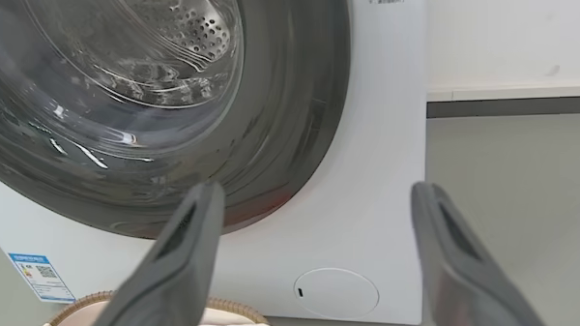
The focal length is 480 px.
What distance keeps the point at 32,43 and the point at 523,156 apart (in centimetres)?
86.7

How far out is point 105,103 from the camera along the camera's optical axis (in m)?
0.563

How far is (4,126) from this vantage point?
532 millimetres

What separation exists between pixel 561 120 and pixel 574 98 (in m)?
0.054

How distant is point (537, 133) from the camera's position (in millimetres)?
997

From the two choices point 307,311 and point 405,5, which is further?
point 307,311

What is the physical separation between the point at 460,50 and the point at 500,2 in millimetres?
120

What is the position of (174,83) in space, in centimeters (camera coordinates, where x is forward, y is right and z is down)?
(53.0, -12.8, -8.7)

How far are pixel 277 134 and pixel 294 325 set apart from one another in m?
0.380

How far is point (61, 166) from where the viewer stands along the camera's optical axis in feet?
1.785

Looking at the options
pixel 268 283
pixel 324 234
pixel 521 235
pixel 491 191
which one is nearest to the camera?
pixel 324 234

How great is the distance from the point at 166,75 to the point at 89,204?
0.175 metres

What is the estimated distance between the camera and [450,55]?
1008mm

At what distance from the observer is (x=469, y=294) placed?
79 mm

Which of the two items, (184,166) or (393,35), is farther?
(184,166)

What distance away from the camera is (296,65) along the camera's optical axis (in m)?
0.392

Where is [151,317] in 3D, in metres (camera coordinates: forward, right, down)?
(0.079, -0.023, 0.026)

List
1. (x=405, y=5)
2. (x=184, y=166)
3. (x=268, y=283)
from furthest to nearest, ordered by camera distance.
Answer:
(x=268, y=283), (x=184, y=166), (x=405, y=5)

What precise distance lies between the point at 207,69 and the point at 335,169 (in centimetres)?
17.3

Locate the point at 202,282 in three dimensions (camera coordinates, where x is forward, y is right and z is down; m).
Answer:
(0.093, -0.017, 0.023)

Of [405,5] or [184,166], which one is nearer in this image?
[405,5]

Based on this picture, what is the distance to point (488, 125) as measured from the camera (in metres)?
1.050

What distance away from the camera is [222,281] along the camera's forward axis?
2.146 feet
